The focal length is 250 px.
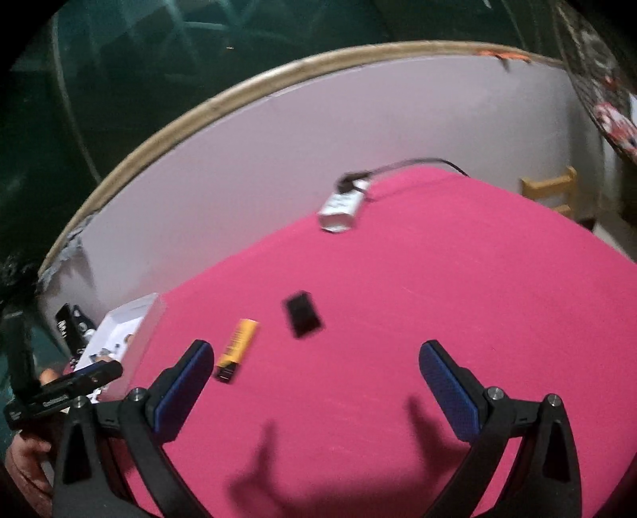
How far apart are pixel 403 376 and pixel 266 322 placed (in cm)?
16.8

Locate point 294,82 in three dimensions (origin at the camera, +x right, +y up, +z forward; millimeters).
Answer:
(-42, 369, 379)

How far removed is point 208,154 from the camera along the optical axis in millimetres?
377

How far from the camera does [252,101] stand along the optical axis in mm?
382

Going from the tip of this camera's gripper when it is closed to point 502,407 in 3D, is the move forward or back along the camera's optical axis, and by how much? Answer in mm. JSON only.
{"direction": "back", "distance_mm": 75}

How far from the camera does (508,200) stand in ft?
0.81

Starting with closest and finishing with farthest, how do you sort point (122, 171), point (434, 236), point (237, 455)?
1. point (237, 455)
2. point (434, 236)
3. point (122, 171)

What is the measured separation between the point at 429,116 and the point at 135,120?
728 millimetres

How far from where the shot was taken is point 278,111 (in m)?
0.37

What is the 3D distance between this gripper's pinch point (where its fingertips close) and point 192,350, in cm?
6.6

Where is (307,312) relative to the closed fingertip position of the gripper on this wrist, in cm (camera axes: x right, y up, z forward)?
(-0.9, -0.5, 10.5)

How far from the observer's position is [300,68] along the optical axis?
362 millimetres

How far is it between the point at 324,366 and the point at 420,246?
172mm

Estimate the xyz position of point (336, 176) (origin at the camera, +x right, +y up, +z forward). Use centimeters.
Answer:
(4.1, 18.1, 44.9)

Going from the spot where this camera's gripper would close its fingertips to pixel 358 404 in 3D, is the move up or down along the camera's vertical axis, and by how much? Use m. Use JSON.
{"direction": "down", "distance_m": 0.064}

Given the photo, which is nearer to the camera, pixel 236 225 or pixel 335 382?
pixel 335 382

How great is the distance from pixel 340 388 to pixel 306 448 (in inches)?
2.21

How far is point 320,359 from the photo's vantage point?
0.687ft

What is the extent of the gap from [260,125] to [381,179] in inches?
10.31

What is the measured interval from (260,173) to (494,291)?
40.6cm

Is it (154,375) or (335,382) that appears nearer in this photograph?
(335,382)

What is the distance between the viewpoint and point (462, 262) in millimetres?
219

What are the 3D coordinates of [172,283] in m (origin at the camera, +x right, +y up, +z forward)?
(-0.321, -0.031, 0.481)

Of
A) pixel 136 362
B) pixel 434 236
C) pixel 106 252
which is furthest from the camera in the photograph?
pixel 106 252

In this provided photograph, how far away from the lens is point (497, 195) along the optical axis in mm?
265

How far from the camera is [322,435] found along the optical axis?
5.93 inches
